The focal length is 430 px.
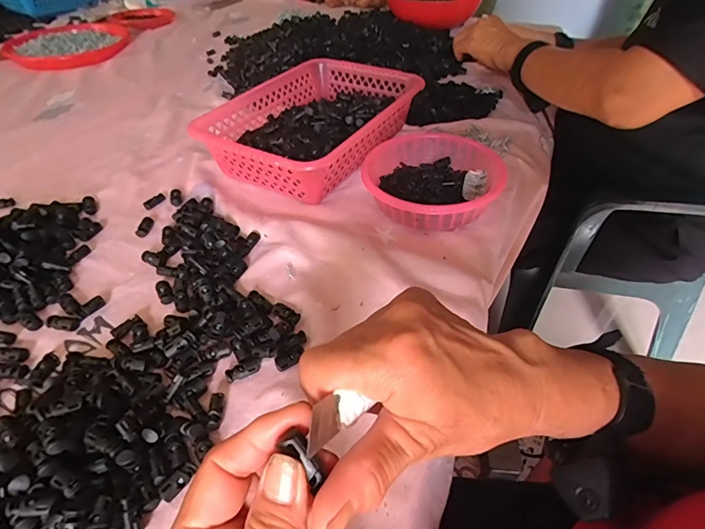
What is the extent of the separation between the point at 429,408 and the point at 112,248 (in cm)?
44.7

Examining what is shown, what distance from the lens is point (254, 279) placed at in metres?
0.450

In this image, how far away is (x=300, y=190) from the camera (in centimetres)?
52.8

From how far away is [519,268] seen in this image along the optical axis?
0.718 meters

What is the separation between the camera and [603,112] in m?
0.538

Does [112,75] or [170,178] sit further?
[112,75]

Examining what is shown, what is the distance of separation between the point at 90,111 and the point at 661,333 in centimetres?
106.0

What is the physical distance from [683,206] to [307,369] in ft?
1.844

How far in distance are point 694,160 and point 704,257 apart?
0.146 meters

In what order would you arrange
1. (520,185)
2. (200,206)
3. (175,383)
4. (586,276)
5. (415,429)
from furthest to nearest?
(586,276)
(520,185)
(200,206)
(175,383)
(415,429)

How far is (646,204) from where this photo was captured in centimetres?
53.0

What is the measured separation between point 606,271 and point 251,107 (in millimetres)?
593

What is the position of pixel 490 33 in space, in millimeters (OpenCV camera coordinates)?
(224, -375, 683)

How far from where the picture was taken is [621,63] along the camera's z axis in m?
0.494

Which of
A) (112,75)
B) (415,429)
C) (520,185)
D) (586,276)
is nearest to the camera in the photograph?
(415,429)

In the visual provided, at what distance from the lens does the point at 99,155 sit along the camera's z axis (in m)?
0.662

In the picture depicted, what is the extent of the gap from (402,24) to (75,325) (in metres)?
0.825

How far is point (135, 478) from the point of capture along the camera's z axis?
0.311 metres

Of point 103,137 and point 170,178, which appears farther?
point 103,137

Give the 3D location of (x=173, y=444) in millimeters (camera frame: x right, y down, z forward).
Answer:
(-133, 135, 327)

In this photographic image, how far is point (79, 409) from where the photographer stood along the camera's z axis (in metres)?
0.326

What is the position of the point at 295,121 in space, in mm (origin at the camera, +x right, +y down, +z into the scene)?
(-81, -208, 625)

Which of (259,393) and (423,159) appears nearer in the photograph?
(259,393)
